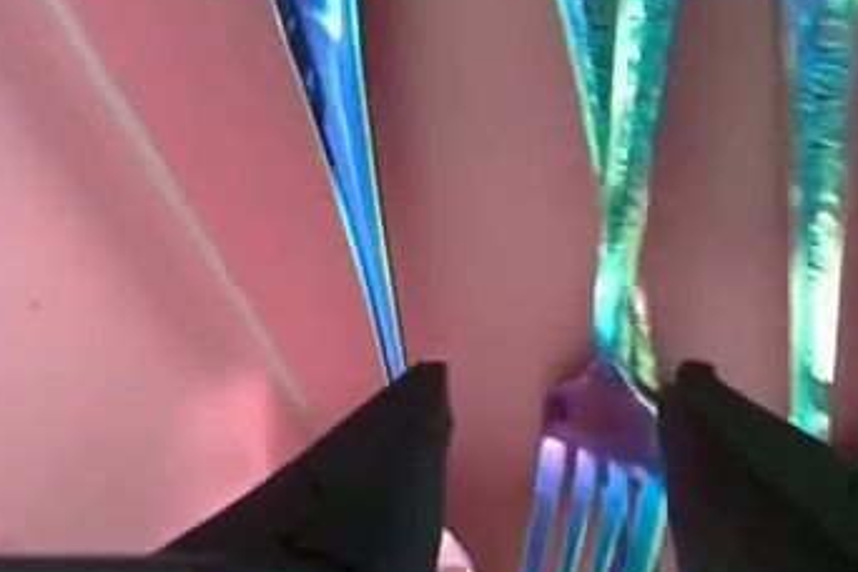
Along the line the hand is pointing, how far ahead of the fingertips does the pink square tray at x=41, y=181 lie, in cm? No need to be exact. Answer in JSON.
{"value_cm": 4}
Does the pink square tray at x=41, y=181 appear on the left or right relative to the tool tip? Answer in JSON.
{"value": "left"}
